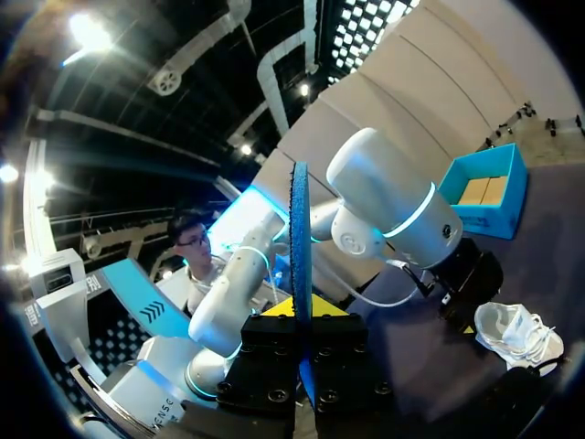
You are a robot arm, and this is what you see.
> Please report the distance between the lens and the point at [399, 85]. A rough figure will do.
63 in
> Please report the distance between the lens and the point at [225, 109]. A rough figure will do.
183 in
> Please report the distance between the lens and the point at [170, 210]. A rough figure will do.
215 in
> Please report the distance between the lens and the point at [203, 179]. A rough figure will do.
214 in
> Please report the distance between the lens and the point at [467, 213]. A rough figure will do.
18 in
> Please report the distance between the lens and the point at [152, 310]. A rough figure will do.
64 in
